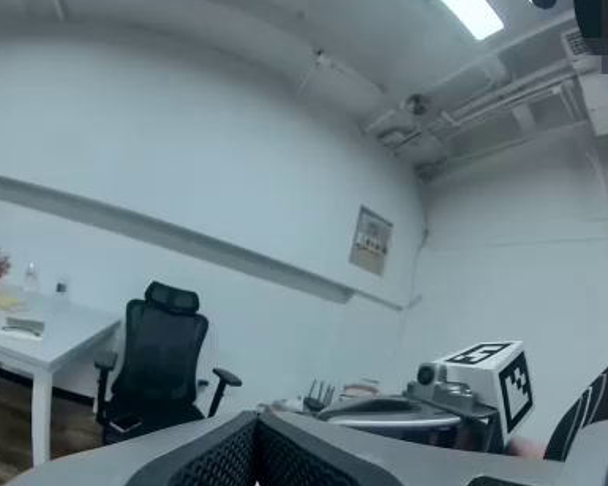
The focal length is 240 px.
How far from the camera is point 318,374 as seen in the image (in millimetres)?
1939

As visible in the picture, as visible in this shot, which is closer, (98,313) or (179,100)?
(98,313)

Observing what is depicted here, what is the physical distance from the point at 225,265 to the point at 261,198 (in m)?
0.571

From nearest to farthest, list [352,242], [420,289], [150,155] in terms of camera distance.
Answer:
1. [150,155]
2. [352,242]
3. [420,289]

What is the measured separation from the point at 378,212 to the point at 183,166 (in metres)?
1.728

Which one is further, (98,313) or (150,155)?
(150,155)

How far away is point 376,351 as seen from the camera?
2189mm

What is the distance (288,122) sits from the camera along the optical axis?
6.551 feet

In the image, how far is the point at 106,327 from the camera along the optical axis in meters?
0.952

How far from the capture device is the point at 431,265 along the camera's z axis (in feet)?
7.799

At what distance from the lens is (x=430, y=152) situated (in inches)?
98.08

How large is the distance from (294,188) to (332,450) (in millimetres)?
1920

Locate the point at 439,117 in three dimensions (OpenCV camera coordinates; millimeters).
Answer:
(1212, -1129, 2024)

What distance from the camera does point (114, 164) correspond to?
1.297 meters

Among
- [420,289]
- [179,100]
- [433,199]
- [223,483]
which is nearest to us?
[223,483]

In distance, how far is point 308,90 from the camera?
2.159 meters

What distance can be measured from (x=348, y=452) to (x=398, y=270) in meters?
2.506

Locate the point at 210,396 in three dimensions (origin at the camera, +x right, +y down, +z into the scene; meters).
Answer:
(-0.669, 1.150, 1.448)

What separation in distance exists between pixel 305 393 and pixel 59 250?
2.296 meters

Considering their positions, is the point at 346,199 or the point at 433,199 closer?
the point at 346,199

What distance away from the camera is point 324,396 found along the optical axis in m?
1.908

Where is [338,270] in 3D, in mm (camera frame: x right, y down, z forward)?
(291, 224, 2012)

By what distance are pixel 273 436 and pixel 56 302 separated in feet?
5.809
